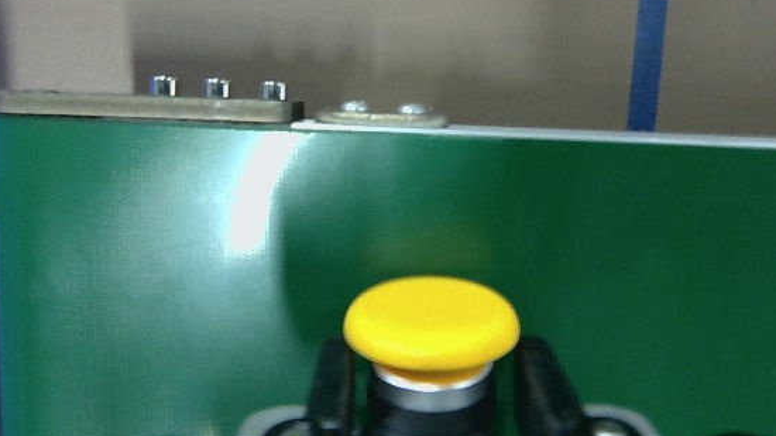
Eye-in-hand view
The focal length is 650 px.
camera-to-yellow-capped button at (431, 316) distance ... 14.9 cm
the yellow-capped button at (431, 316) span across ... 3.9 cm
